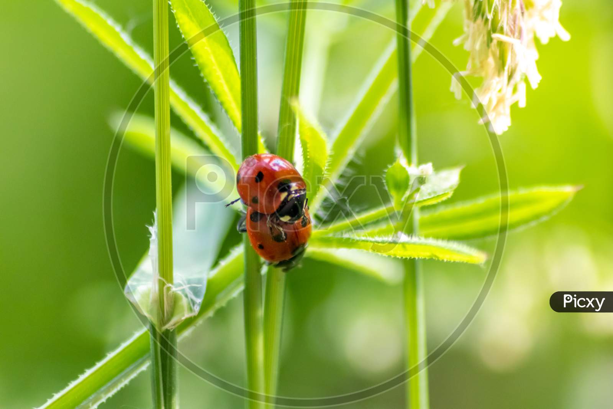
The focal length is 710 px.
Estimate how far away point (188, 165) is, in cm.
7.2
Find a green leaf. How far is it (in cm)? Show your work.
Location: (488, 213)
Edges: (361, 235), (572, 197)
Apparent size = √((572 - 361)² + (235 - 197)²) = 214 px
Physical size ≈ 1.9 cm
Depth = focal length × physical size / apparent size = 710 × 1.9 / 214 = 6.3 cm
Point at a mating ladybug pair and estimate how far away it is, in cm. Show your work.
Location: (274, 208)
Edges: (261, 153), (289, 268)
Apparent size = √((289 - 261)² + (268 - 153)²) = 118 px
Physical size ≈ 1.1 cm
Depth = focal length × physical size / apparent size = 710 × 1.1 / 118 = 6.6 cm
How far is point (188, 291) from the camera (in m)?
0.05
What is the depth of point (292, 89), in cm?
5.1
